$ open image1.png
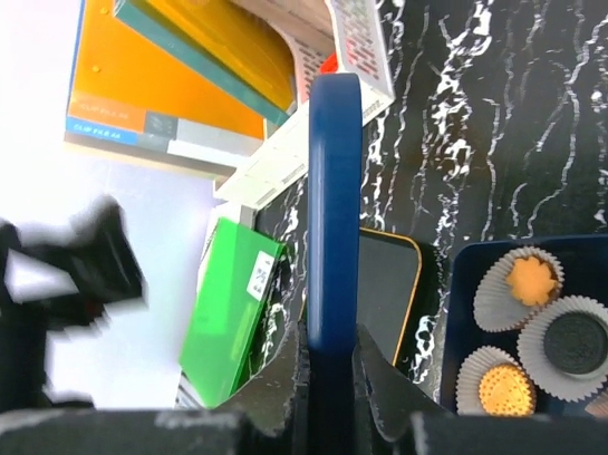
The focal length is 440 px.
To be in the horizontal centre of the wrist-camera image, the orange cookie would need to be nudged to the left.
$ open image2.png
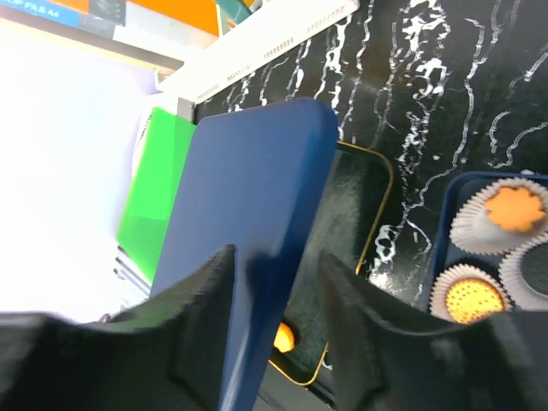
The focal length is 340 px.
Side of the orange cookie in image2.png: right.
